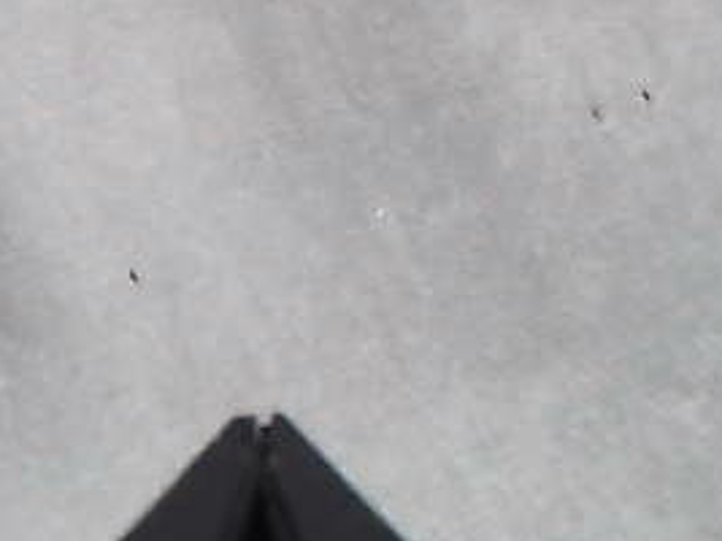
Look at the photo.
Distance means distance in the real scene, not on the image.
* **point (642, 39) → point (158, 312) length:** 22.8 cm.
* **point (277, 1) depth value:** 44.1 cm.
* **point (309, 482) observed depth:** 11.4 cm.
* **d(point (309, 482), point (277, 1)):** 34.9 cm.
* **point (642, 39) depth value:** 49.1 cm.
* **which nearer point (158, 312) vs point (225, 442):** Point (225, 442).
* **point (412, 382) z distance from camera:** 41.1 cm.
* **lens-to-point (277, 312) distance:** 40.2 cm.
